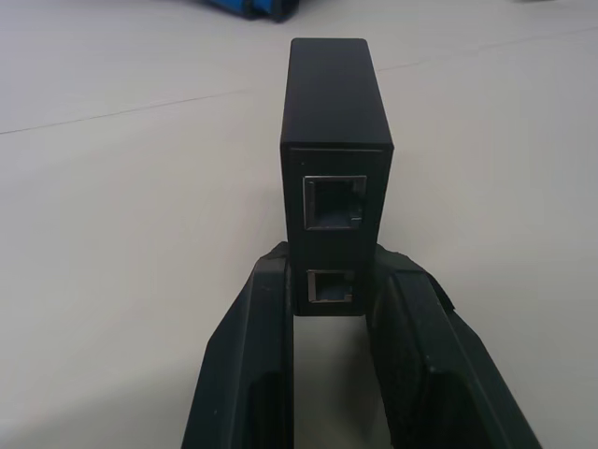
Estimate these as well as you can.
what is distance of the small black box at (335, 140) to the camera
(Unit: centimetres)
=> Approximately 6.9 centimetres.
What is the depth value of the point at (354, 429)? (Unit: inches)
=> 3.2 inches or so.
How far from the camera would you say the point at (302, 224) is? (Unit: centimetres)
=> 7.9 centimetres from the camera.
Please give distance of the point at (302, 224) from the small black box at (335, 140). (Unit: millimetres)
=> ~19 millimetres
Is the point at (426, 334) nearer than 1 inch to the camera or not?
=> No
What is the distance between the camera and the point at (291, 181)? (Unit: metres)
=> The camera is 0.074 metres from the point at (291, 181).
